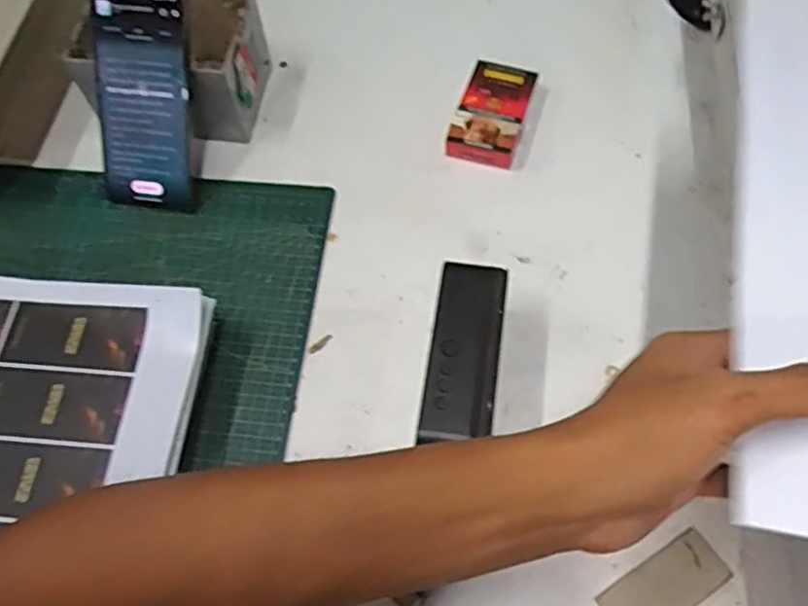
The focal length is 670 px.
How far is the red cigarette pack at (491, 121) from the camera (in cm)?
57.1
